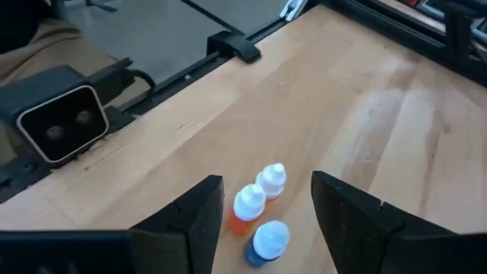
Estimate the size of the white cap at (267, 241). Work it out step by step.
Real size ≈ 2.0 cm
Edges: (254, 248), (289, 231)
Size in the image = √((289 − 254)² + (248 − 231)²) = 39 px
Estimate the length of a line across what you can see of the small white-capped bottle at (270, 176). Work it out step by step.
Real size ≈ 1.8 cm
Edges: (265, 167), (281, 192)
Size in the image = √((281 − 265)² + (192 − 167)²) = 30 px
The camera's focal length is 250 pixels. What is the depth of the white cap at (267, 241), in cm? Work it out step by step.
Depth = focal length × real size / size in the image = 250 × 2.0 / 39 = 12.8 cm
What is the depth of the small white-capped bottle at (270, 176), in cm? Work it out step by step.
Depth = focal length × real size / size in the image = 250 × 1.8 / 30 = 15.0 cm
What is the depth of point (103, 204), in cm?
15.4
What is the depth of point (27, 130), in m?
0.129
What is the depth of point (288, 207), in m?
0.180
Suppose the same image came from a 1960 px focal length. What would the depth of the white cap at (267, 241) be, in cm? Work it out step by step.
Depth = focal length × real size / size in the image = 1960 × 2.0 / 39 = 100.5 cm
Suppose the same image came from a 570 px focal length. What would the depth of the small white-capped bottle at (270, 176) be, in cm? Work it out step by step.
Depth = focal length × real size / size in the image = 570 × 1.8 / 30 = 34.2 cm
